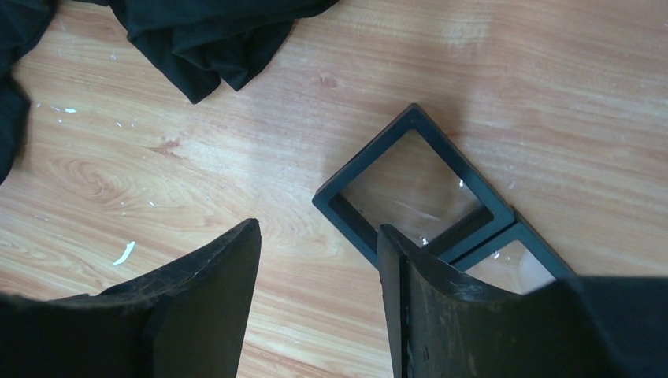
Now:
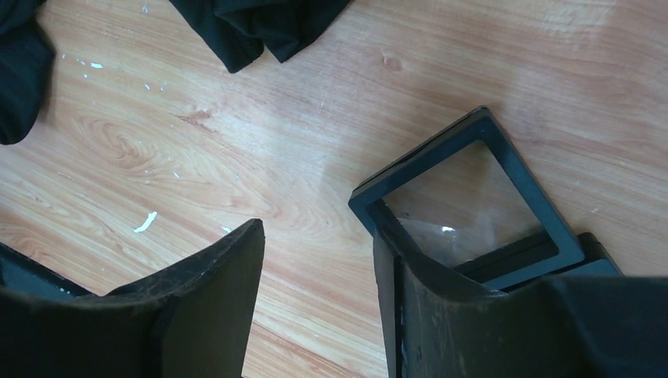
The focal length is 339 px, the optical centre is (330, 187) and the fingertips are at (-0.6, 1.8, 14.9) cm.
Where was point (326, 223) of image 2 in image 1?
[292, 229]
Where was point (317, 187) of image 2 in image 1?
[280, 197]
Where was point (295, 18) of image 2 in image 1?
[243, 52]
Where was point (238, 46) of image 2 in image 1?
[197, 79]
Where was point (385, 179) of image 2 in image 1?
[340, 175]
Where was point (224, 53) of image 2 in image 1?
[185, 86]
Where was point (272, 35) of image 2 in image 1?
[225, 67]
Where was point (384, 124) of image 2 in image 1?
[330, 133]
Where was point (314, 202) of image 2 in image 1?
[279, 211]
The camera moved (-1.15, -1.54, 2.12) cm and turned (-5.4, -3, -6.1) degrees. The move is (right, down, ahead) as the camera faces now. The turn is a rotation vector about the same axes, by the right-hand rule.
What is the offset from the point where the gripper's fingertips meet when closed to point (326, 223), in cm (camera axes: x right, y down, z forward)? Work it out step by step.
Match in image 1: (292, 229)
Lens distortion: small
Without the rotation = (292, 229) rotated by (5.4, 3, 6.1) degrees = (308, 193)
Parallax in y = 193 − 223 = -30 px
Pixels from centre = 193 − 187 = 6 px
Depth = (focal length × move down − pixels from centre × move ahead) / parallax = (339 × (-1.54) − 6 × 2.12) / (-30) = (-522.06 − 12.72) / (-30) = -534.78 / (-30) = 17.8 cm
Right of the camera = (x − centre x) × depth / focal length = (326 − 330) × 17.8 / 339 = -0.2 cm
Down from the camera = (y − centre y) × depth / focal length = (223 − 187) × 17.8 / 339 = 1.9 cm
From the fingertips = (right, down, depth) − fingertips = (-0.2, 1.9, 17.8) − (-0.6, 1.8, 14.9) = (0.4, 0.1, 2.9) cm
Between the fingers? no
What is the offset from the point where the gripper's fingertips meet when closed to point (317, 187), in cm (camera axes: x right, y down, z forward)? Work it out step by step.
Match in image 1: (280, 197)
Lens distortion: small
Without the rotation = (280, 197) rotated by (5.4, 3, 6.1) degrees = (299, 161)
Parallax in y = 161 − 187 = -26 px
Pixels from centre = 161 − 187 = -26 px
Depth = (focal length × move down − pixels from centre × move ahead) / parallax = (339 × (-1.54) − (-26) × 2.12) / (-26) = (-522.06 − (-55.12)) / (-26) = -466.94 / (-26) = 18.0 cm
Right of the camera = (x − centre x) × depth / focal length = (317 − 330) × 18.0 / 339 = -0.7 cm
Down from the camera = (y − centre y) × depth / focal length = (187 − 187) × 18.0 / 339 = 0.0 cm
From the fingertips = (right, down, depth) − fingertips = (-0.7, 0.0, 18.0) − (-0.6, 1.8, 14.9) = (-0.1, -1.8, 3.1) cm
Between the fingers? no
